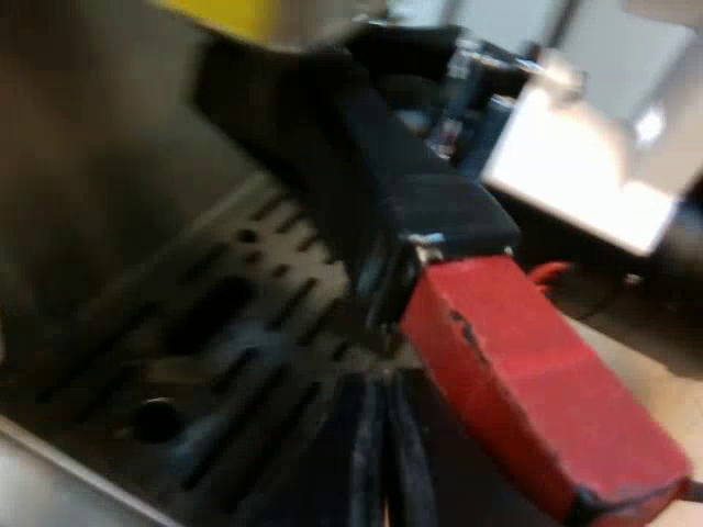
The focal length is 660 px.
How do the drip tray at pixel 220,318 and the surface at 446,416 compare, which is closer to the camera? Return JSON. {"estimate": "surface at 446,416"}
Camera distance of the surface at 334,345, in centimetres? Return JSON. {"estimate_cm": 28.6}
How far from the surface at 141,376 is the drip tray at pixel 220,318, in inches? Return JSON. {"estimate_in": 1.7}
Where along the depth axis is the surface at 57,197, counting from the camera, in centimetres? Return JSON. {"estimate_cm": 22.0}
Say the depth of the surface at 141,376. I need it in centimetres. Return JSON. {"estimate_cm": 25.3}
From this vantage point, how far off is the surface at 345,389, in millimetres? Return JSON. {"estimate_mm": 109}
